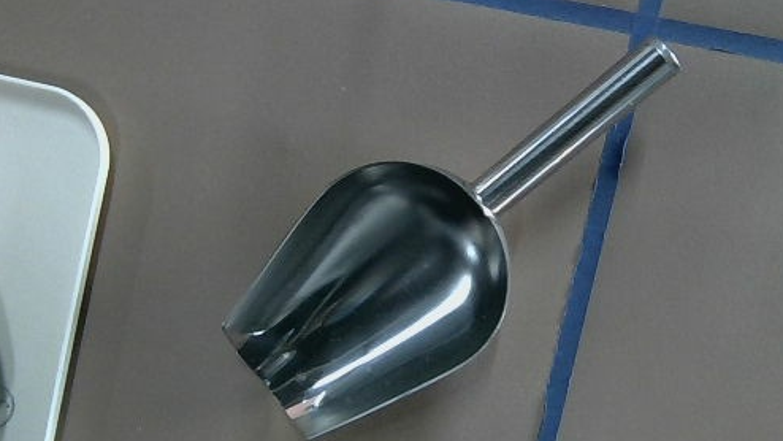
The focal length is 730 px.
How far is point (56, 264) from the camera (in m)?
0.378
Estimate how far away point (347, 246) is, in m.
0.328
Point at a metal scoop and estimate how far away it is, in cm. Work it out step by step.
Location: (384, 291)
Edges: (265, 381), (671, 53)
Size in the image = sqrt((671 - 265)^2 + (381 - 53)^2) = 522 px
Physical size ≈ 23.6 cm
Distance = focal length * physical size / size in the image = 730 * 23.6 / 522 = 33.0 cm
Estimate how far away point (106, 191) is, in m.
0.376
